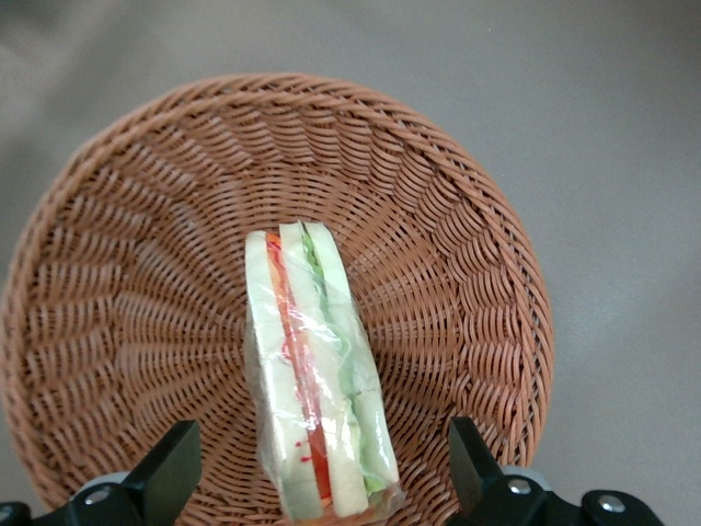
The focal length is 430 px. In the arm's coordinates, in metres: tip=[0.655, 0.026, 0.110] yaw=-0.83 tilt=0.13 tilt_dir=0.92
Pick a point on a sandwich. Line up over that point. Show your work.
Sandwich: pixel (326, 455)
Going straight down, the gripper lands at: (324, 396)
Gap right in the image ≈ 0.002 m
Gap up in the image ≈ -0.020 m
Image right, in the arm's axes = (cos(yaw), sin(yaw)) = (cos(-0.83), sin(-0.83)) = (0.675, -0.738)
Image up, in the arm's axes = (-sin(yaw), cos(yaw)) = (0.738, 0.675)
Move = gap right × image right + gap up × image up = 0.002 × (0.675, -0.738) + (-0.020) × (0.738, 0.675) = (-0.013, -0.015) m
Target = tip + move = (0.655, 0.026) + (-0.013, -0.015) = (0.642, 0.011) m
Distance to move = √((-0.013)² + (-0.015)²) = 0.01985 m
Lined up before moving (within 0.02 m)? 0.01985 < 0.02, so yes
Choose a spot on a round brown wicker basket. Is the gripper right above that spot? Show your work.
Round brown wicker basket: pixel (125, 311)
Going straight down, the gripper lands at: (324, 396)
Gap right in the image ≈ -0.136 m
Gap up in the image ≈ 0.024 m
Image right, in the arm's axes = (cos(yaw), sin(yaw)) = (cos(-0.83), sin(-0.83)) = (0.675, -0.738)
Image up, in the arm's axes = (-sin(yaw), cos(yaw)) = (0.738, 0.675)
Move = gap right × image right + gap up × image up = -0.136 × (0.675, -0.738) + 0.024 × (0.738, 0.675) = (-0.074, 0.117) m
Target = tip + move = (0.655, 0.026) + (-0.074, 0.117) = (0.581, 0.143) m
Distance to move = √((-0.074)² + 0.117²) = 0.138 m
Lined up (within 0.02 m)? 0.138 ≥ 0.02, so no
